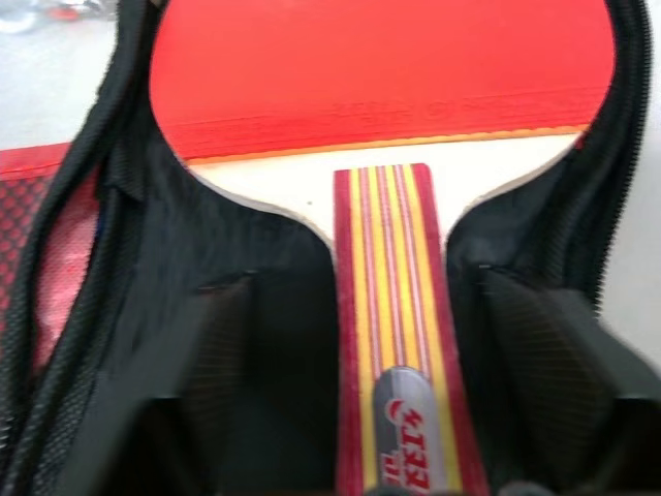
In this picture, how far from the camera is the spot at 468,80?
Approximately 12 centimeters
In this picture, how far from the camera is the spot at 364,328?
Approximately 9 centimeters
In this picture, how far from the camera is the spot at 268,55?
Approximately 13 centimeters
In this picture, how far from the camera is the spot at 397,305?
Approximately 9 centimeters
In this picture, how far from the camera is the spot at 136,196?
Approximately 12 centimeters
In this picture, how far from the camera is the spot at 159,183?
Approximately 13 centimeters
